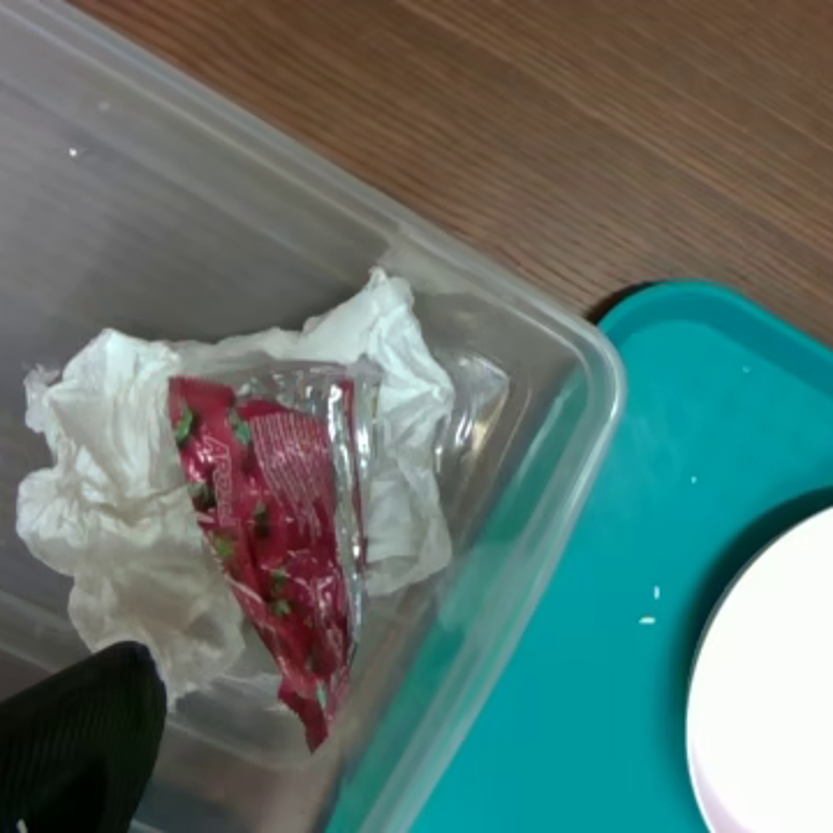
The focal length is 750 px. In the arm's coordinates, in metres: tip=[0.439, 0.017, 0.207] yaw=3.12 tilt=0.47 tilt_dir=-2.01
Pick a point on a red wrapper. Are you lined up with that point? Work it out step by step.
Red wrapper: pixel (271, 431)
Where the gripper would land: (418, 501)
Error right in the picture ≈ -0.048 m
Error up in the picture ≈ 0.026 m
Picture right, in the arm's axes = (cos(yaw), sin(yaw)) = (cos(3.12), sin(3.12)) = (-1.000, 0.022)
Picture up, in the arm's axes = (-sin(yaw), cos(yaw)) = (-0.022, -1.000)
Move = error right · picture right + error up · picture up = -0.048 · (-1.000, 0.022) + 0.026 · (-0.022, -1.000) = (0.047, -0.027) m
New position = tip + move = (0.439, 0.017) + (0.047, -0.027) = (0.486, -0.010) m
Distance to move = √(0.047² + (-0.027)²) = 0.054 m
Lined up (within 0.02 m)? 0.054 ≥ 0.02, so no
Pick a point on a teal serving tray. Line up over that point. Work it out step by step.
Teal serving tray: pixel (764, 431)
Where the gripper would land: (418, 501)
Error right in the picture ≈ 0.152 m
Error up in the picture ≈ 0.024 m
Picture right, in the arm's axes = (cos(yaw), sin(yaw)) = (cos(3.12), sin(3.12)) = (-1.000, 0.022)
Picture up, in the arm's axes = (-sin(yaw), cos(yaw)) = (-0.022, -1.000)
Move = error right · picture right + error up · picture up = 0.152 · (-1.000, 0.022) + 0.024 · (-0.022, -1.000) = (-0.153, -0.021) m
New position = tip + move = (0.439, 0.017) + (-0.153, -0.021) = (0.286, -0.004) m
Distance to move = √((-0.153)² + (-0.021)²) = 0.154 m
Lined up already (within 0.02 m)? 0.154 ≥ 0.02, so no
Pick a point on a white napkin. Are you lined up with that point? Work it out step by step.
White napkin: pixel (107, 521)
Where the gripper would land: (418, 501)
Error right in the picture ≈ -0.103 m
Error up in the picture ≈ -0.005 m
Picture right, in the arm's axes = (cos(yaw), sin(yaw)) = (cos(3.12), sin(3.12)) = (-1.000, 0.022)
Picture up, in the arm's axes = (-sin(yaw), cos(yaw)) = (-0.022, -1.000)
Move = error right · picture right + error up · picture up = -0.103 · (-1.000, 0.022) + (-0.005) · (-0.022, -1.000) = (0.103, 0.003) m
New position = tip + move = (0.439, 0.017) + (0.103, 0.003) = (0.542, 0.020) m
Distance to move = √(0.103² + 0.003²) = 0.103 m
Lined up (within 0.02 m)? 0.103 ≥ 0.02, so no
